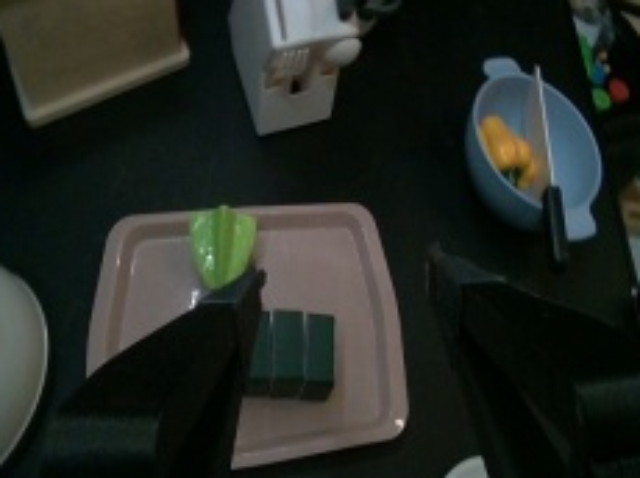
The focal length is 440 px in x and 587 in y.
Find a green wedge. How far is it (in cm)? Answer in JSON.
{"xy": [226, 248], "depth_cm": 30.8}
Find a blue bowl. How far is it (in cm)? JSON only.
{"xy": [574, 151], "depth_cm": 40.9}
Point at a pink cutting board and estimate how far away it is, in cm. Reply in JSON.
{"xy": [357, 270], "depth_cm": 35.4}
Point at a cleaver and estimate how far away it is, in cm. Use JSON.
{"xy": [544, 137], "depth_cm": 37.8}
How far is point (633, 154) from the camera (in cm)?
88.9
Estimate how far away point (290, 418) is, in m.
0.299
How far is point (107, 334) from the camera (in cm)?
29.5
